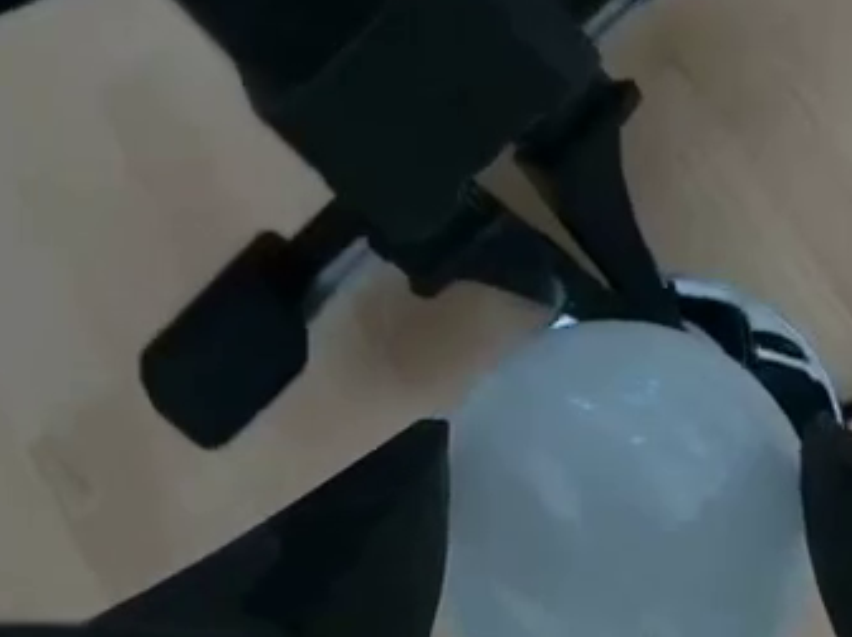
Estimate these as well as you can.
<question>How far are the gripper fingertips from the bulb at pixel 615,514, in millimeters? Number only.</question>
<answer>9</answer>
